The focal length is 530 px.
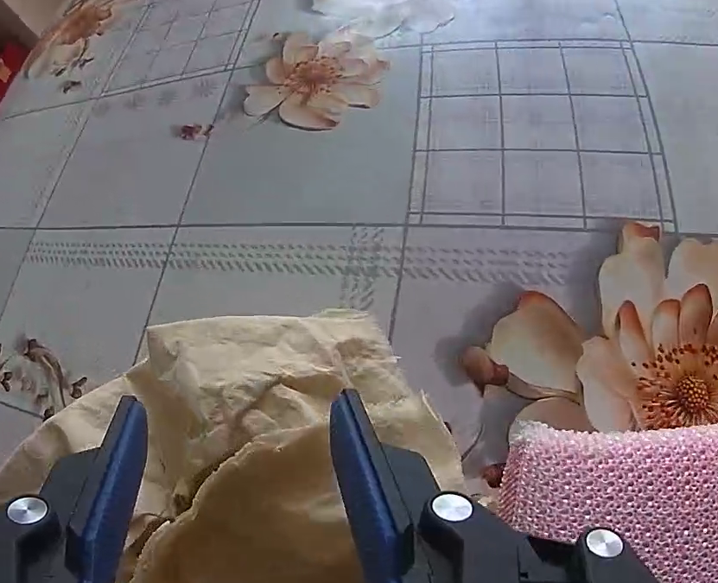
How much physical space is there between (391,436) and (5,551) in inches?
3.80

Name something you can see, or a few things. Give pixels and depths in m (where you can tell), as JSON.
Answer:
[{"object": "cloth", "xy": [265, 539], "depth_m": 0.130}, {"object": "pink mesh sponge", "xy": [672, 539]}]

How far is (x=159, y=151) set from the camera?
24.7cm

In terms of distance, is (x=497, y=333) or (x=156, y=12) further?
(x=156, y=12)

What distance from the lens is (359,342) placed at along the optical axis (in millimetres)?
156

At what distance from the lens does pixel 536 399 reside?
155 mm

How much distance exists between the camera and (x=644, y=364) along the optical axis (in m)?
0.149

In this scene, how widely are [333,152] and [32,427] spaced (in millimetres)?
178

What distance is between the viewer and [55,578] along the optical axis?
0.060 meters

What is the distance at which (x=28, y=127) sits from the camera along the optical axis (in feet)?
0.981

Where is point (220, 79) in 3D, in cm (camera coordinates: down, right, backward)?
(-11.2, -6.9, -25.8)

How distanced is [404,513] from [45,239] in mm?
244

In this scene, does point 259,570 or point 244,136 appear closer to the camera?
point 259,570

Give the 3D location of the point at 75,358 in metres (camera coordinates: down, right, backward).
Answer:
(0.030, -0.121, -0.206)

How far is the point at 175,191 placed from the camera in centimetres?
23.1

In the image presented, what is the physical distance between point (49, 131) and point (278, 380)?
259mm

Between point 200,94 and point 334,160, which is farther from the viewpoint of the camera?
point 200,94

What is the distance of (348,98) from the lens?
0.742ft
